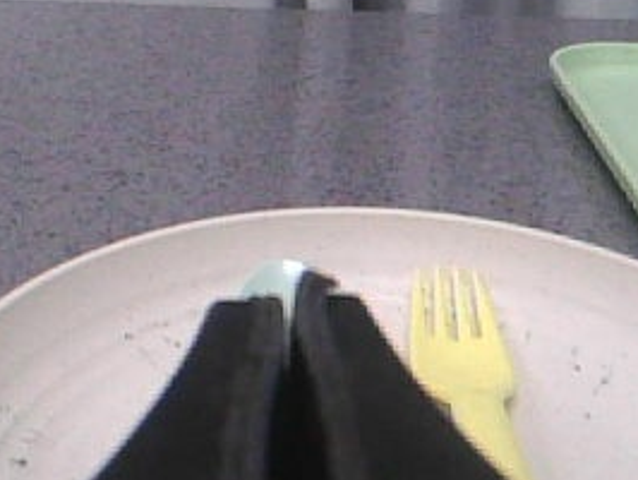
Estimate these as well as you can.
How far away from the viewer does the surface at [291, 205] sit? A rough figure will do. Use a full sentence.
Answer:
The surface at [291, 205] has a depth from the camera of 41 centimetres.
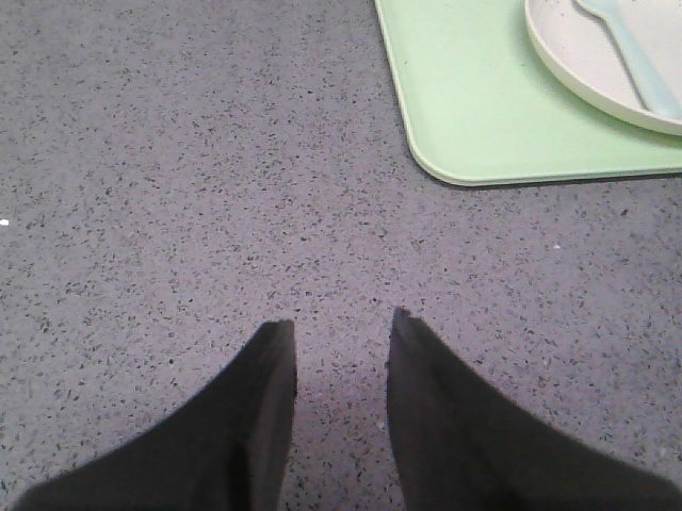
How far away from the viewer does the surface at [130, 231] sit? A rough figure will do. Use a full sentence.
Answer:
The surface at [130, 231] has a depth from the camera of 29 centimetres.
